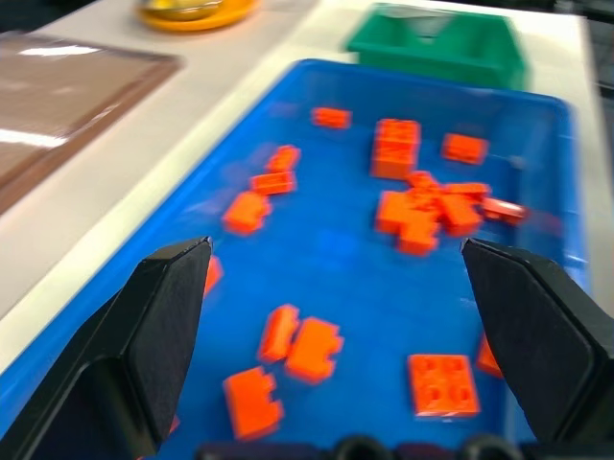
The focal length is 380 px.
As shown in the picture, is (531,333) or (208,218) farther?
(208,218)

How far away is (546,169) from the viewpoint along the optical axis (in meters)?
0.27

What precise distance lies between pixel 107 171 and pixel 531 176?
362 mm

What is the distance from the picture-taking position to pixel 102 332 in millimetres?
62

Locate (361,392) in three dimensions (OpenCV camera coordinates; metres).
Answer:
(0.031, 0.088, 0.207)

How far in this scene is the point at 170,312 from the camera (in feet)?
0.24

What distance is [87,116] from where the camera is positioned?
1.261 feet

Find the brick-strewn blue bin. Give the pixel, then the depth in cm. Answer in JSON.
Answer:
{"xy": [326, 260], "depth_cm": 26.6}

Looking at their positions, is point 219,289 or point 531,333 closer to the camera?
point 531,333

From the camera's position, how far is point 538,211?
255 mm

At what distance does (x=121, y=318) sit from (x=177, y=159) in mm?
312

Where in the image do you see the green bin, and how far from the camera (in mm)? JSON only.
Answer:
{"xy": [451, 43], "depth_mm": 416}

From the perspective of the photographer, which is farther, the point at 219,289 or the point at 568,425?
the point at 219,289

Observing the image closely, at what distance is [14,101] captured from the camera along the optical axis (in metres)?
0.41

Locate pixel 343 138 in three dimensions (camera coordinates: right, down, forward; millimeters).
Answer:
(37, -90, 363)

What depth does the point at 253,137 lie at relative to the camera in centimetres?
29.8

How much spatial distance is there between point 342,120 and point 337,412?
266 mm

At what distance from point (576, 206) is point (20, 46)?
0.65m

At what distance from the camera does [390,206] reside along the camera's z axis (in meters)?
0.28
